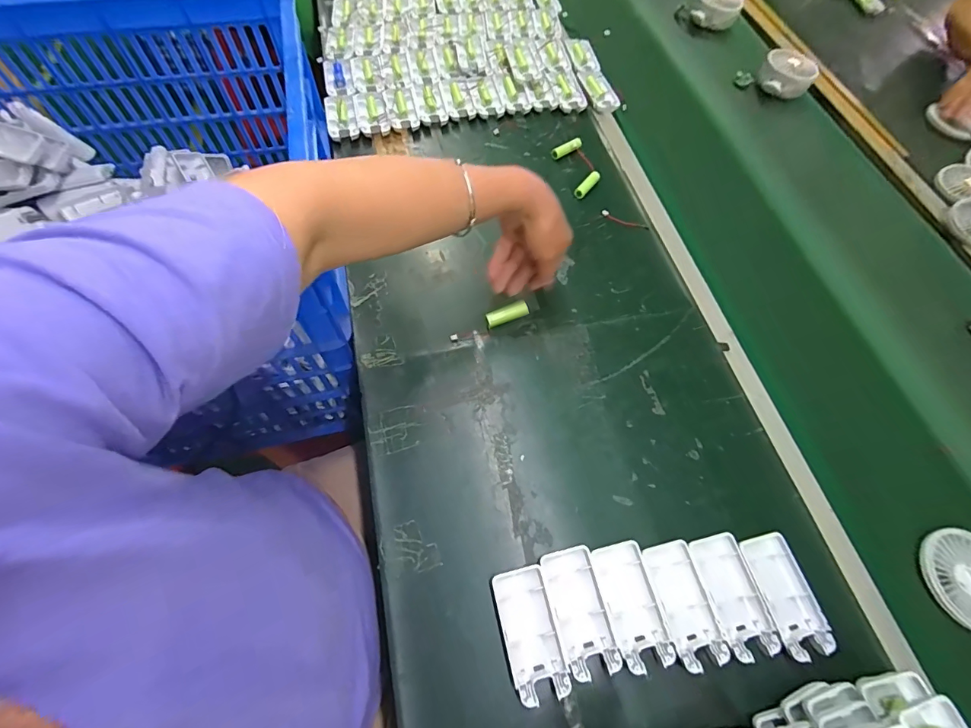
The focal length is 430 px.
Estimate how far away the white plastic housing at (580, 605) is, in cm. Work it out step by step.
Opposite edges: (552, 552), (590, 681)
True size ≈ 11.2 cm
Size in the image = √((590 - 552)² + (681 - 552)²) = 134 px
Distance from the camera = focal length × true size / size in the image = 430 × 11.2 / 134 = 35.9 cm
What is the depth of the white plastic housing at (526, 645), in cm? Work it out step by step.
Opposite edges: (499, 574), (537, 707)
True size ≈ 11.3 cm
Size in the image = √((537 - 499)² + (707 - 574)²) = 138 px
Distance from the camera = focal length × true size / size in the image = 430 × 11.3 / 138 = 35.2 cm
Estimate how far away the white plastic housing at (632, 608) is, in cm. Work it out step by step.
Opposite edges: (601, 548), (645, 674)
True size ≈ 11.3 cm
Size in the image = √((645 - 601)² + (674 - 548)²) = 133 px
Distance from the camera = focal length × true size / size in the image = 430 × 11.3 / 133 = 36.5 cm
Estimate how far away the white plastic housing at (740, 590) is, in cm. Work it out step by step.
Opposite edges: (698, 539), (754, 662)
True size ≈ 11.6 cm
Size in the image = √((754 - 698)² + (662 - 539)²) = 135 px
Distance from the camera = focal length × true size / size in the image = 430 × 11.6 / 135 = 36.9 cm
